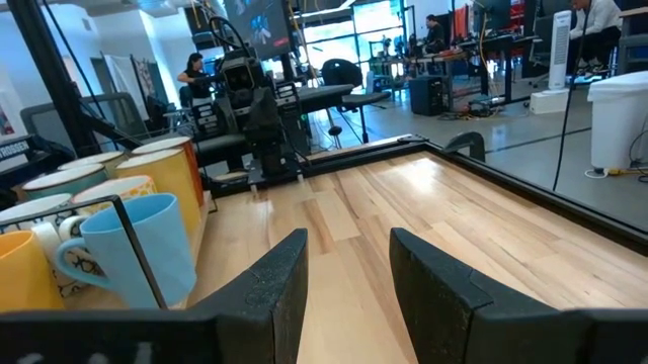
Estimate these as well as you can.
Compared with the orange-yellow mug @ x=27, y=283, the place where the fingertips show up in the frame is higher.
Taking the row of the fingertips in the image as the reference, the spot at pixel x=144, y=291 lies below it.
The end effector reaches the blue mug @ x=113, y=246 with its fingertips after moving 19.1 cm to the left, 9.2 cm down and 14.6 cm forward.
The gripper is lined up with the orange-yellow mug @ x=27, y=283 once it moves 27.4 cm to the left and 12.9 cm down.
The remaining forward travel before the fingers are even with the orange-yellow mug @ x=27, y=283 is 14.3 cm.
